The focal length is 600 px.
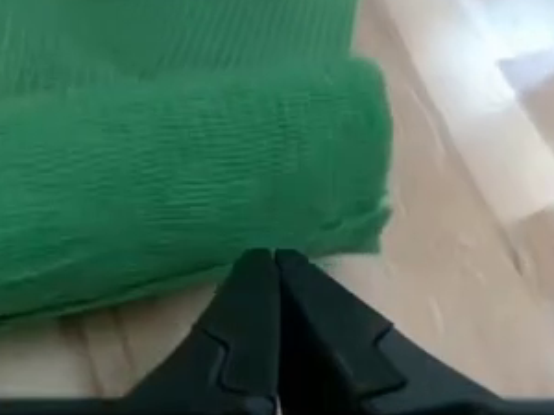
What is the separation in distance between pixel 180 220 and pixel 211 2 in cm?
8.3

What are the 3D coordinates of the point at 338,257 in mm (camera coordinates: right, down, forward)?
(15, 12, 155)

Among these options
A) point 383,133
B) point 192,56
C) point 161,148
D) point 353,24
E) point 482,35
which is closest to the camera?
point 161,148

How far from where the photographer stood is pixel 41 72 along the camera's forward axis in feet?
0.456

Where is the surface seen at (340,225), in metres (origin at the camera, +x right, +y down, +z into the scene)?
(0.014, 0.004, 0.133)

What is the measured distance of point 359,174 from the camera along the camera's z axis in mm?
131

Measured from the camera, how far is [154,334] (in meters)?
0.127

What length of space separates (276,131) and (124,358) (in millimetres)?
56

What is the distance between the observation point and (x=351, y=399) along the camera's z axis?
2.54 inches

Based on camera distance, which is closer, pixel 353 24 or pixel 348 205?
pixel 348 205

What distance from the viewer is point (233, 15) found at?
0.171 meters

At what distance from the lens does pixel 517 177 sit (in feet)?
0.639

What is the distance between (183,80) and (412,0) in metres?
0.122

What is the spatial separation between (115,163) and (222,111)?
2.4cm

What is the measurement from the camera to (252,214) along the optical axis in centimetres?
12.0

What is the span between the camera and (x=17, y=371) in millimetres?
113

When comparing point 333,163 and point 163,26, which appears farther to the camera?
point 163,26
